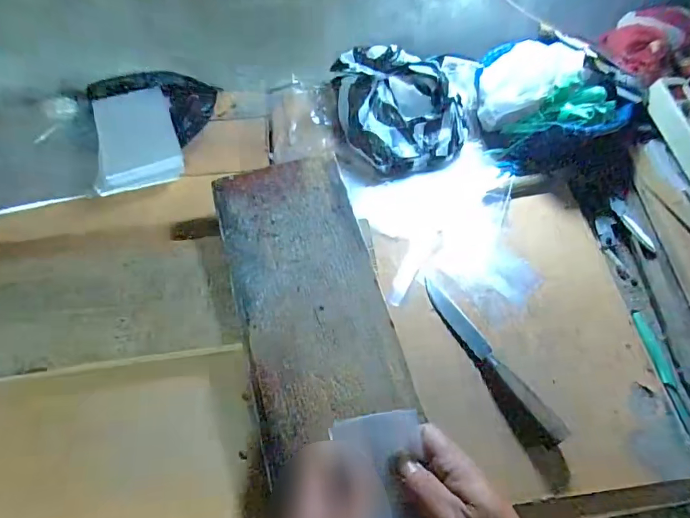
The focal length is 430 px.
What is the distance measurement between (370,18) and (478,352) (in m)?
0.542

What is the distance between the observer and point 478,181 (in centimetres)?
67.6

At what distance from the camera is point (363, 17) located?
2.284 feet

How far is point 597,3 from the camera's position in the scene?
659mm

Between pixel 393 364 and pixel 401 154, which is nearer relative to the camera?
pixel 393 364

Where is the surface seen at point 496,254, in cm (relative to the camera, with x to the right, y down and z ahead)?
(21.9, -0.7, 61.9)

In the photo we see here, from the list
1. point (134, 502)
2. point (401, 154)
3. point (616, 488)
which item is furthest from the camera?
point (401, 154)

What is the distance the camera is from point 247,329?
520mm

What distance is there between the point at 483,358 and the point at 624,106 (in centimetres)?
44.2

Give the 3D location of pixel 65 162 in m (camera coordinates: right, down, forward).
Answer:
(-0.482, -0.166, 0.761)

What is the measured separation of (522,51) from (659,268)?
0.367m

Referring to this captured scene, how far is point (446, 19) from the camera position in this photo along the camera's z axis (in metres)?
0.699

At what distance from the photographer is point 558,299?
22.53 inches

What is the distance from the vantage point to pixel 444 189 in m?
0.672

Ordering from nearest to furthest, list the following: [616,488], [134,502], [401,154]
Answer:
[616,488] < [134,502] < [401,154]

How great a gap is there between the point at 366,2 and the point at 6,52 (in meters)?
0.613

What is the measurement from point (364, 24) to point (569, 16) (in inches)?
12.71

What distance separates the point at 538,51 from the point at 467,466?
56.2cm

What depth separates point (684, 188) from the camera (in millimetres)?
624

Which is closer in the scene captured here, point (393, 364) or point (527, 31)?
point (393, 364)

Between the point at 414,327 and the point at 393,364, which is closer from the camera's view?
the point at 393,364

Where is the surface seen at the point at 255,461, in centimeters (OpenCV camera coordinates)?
(-9.8, 22.2, 47.7)

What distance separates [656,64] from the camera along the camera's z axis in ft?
2.154
